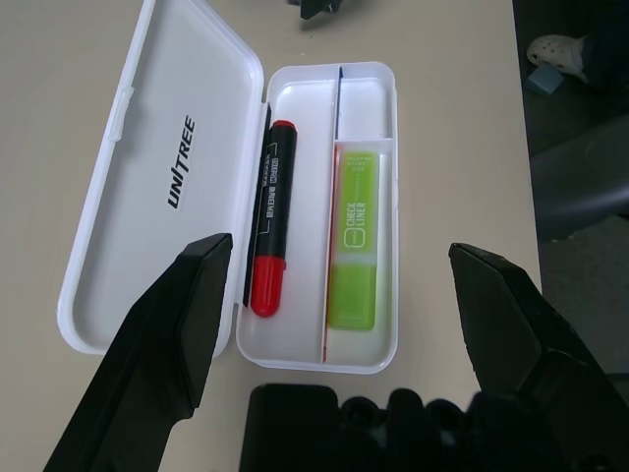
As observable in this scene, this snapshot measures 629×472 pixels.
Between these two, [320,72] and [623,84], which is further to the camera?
[623,84]

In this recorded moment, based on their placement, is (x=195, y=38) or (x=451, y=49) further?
(x=451, y=49)

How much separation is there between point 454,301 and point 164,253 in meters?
0.153

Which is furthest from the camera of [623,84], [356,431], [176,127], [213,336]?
[623,84]

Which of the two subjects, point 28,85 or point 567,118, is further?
point 567,118

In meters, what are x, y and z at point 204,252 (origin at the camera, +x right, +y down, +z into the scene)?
(-0.029, 0.004, 0.103)

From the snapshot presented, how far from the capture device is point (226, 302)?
8.45 inches

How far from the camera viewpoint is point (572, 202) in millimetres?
380

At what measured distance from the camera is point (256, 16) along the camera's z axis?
0.309 m

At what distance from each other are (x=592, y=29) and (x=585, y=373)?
1321mm

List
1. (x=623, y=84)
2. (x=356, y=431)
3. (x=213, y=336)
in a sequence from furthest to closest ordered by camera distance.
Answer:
(x=623, y=84), (x=213, y=336), (x=356, y=431)

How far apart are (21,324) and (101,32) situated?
246 mm

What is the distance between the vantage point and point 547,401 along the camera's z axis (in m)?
0.073

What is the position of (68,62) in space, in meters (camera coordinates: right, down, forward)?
(-0.207, -0.148, 0.323)

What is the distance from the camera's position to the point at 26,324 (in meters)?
0.245

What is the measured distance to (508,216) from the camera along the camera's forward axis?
0.222 m

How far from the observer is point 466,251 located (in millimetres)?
109

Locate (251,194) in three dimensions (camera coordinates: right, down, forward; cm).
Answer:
(-3.9, -2.7, 23.6)

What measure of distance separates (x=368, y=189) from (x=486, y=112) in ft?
0.316

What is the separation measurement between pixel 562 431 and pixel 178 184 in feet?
0.609

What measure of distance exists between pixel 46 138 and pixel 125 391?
0.306 metres

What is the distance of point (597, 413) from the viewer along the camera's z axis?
0.065 meters

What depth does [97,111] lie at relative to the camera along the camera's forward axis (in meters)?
0.298
